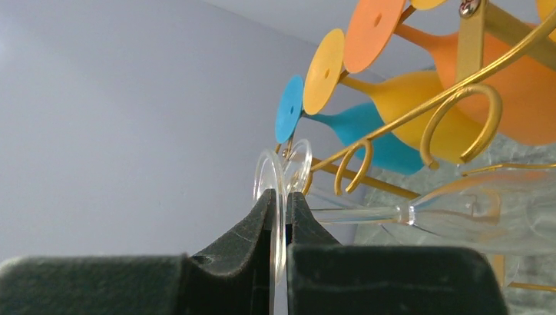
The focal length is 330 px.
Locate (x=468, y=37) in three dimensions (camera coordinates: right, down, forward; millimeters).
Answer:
(78, -49, 131)

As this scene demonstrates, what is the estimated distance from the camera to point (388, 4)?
0.20 metres

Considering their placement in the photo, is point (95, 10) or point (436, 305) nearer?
point (436, 305)

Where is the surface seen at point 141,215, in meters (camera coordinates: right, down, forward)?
(-0.280, 0.119, 0.703)

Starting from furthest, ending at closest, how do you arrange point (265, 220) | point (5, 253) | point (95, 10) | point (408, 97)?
point (95, 10), point (5, 253), point (408, 97), point (265, 220)

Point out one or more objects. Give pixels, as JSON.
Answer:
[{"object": "clear wine glass", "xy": [269, 175]}]

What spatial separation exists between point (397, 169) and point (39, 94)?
2.235ft

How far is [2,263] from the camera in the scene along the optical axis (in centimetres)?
64.5

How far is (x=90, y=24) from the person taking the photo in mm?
694

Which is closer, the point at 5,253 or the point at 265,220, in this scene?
the point at 265,220

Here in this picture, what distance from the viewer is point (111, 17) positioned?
70.4cm

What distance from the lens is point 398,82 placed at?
293mm

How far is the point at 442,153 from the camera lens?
0.31 metres

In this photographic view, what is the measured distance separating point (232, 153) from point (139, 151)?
191 millimetres

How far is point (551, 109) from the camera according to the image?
0.705ft

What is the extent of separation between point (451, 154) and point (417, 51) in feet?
1.49

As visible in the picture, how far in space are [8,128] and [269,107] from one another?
1.664 ft

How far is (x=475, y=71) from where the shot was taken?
12.0cm
